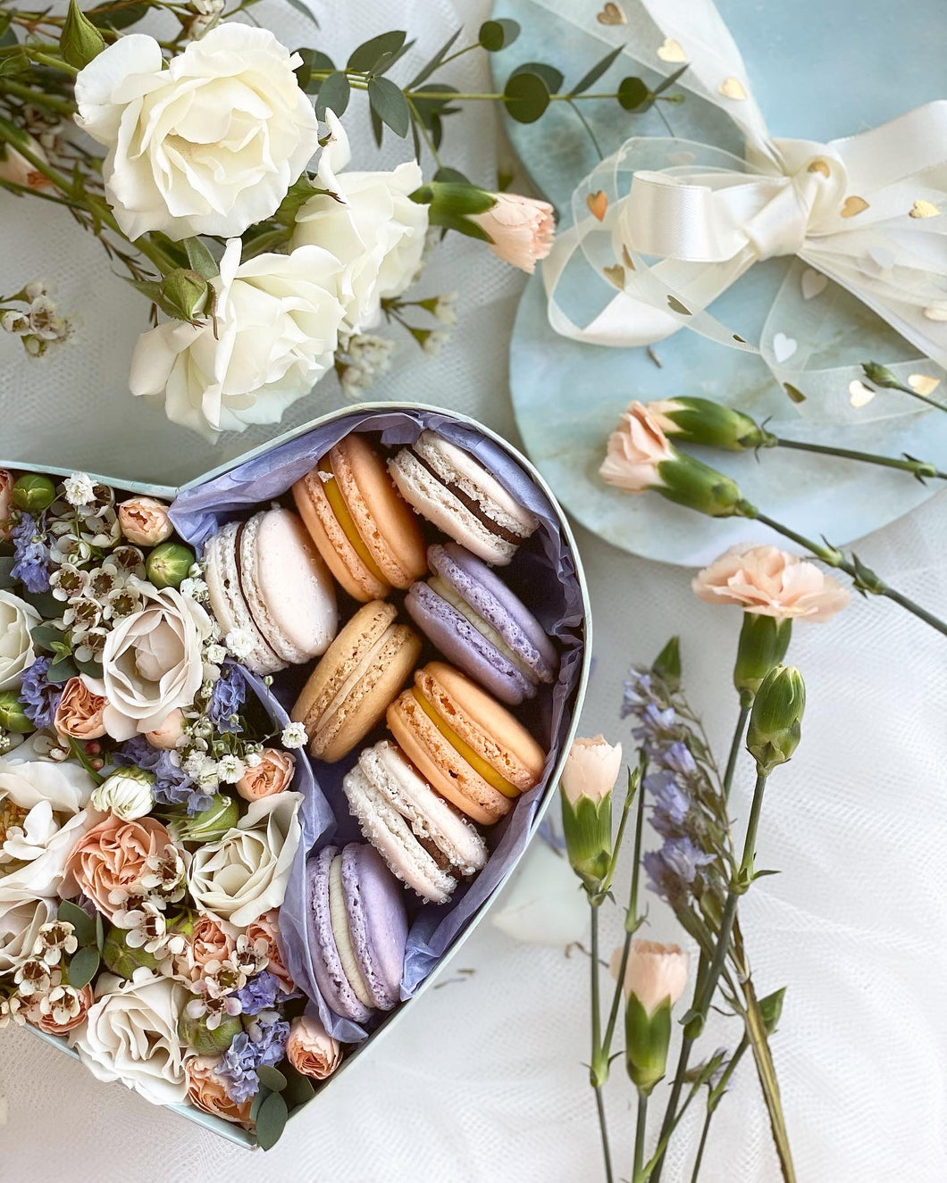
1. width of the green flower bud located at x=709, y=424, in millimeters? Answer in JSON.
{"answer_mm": 12}
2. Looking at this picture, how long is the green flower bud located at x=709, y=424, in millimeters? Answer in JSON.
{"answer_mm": 37}
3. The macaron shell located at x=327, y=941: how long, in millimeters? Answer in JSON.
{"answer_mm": 40}
